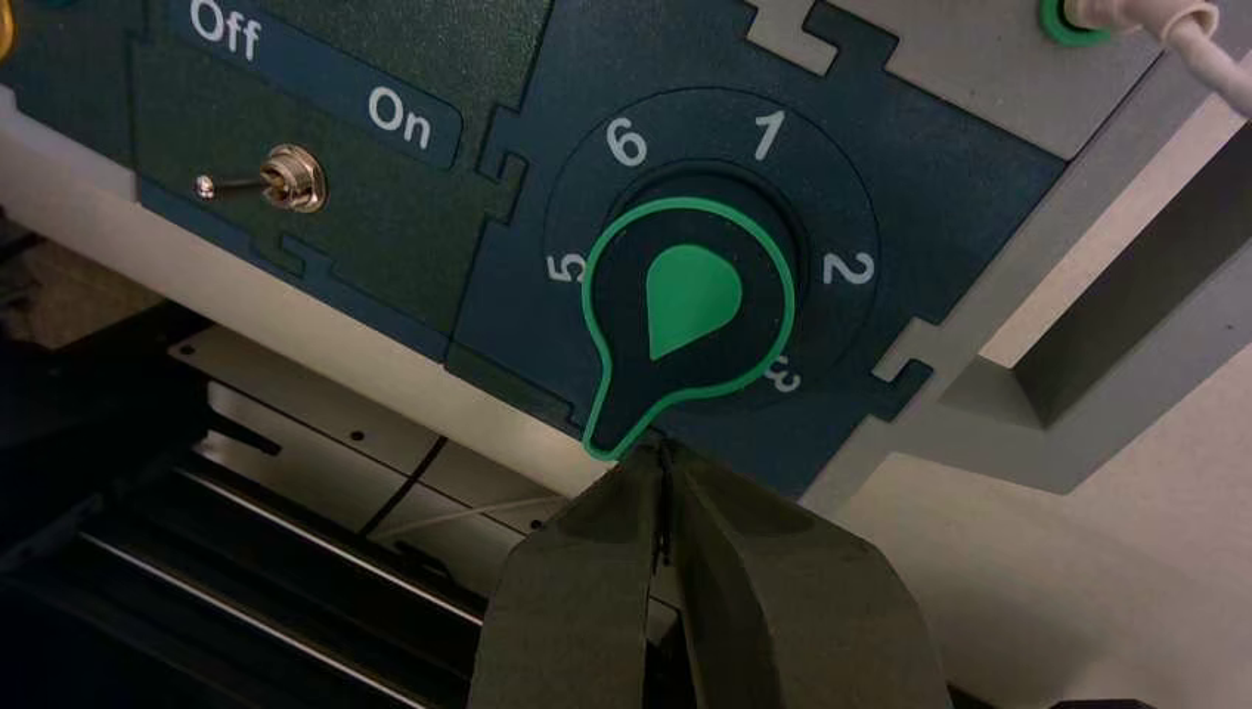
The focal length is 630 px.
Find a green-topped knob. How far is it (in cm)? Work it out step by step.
Position in the image: (688, 316)
Opposite edges: (585, 316), (795, 314)
Span in pixels = √((795 - 585)² + (316 - 314)²) = 210 px
Physical span ≈ 4.1 cm
Depth = focal length × physical span / span in pixels = 630 × 4.1 / 210 = 12.3 cm
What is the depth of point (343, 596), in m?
0.330
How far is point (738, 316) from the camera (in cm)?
11.9
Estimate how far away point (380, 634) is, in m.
0.319
